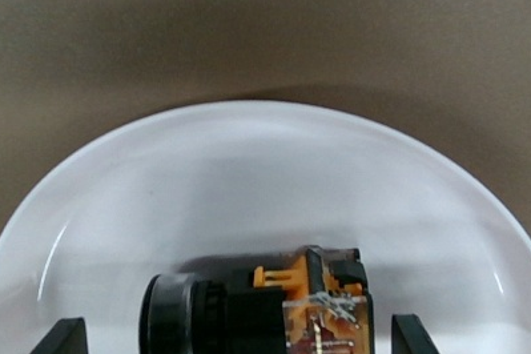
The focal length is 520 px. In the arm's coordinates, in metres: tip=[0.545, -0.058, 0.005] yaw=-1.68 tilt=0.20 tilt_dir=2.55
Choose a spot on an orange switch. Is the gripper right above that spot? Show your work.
Orange switch: pixel (258, 336)
Spot straight below the gripper: (239, 325)
Gap right in the image ≈ 0.008 m
Gap up in the image ≈ 0.010 m, ignoring height (the point only appears below the landing spot because of the viewpoint)
Image right, in the arm's axes = (cos(yaw), sin(yaw)) = (cos(-1.68), sin(-1.68)) = (-0.109, -0.994)
Image up, in the arm's axes = (-sin(yaw), cos(yaw)) = (0.994, -0.109)
Move = gap right × image right + gap up × image up = 0.008 × (-0.109, -0.994) + 0.010 × (0.994, -0.109) = (0.009, -0.009) m
Goal = tip + move = (0.545, -0.058) + (0.009, -0.009) = (0.554, -0.067) m
Distance to move = √(0.009² + (-0.009)²) = 0.013 m
Lined up (within 0.02 m)? 0.013 < 0.02, so yes
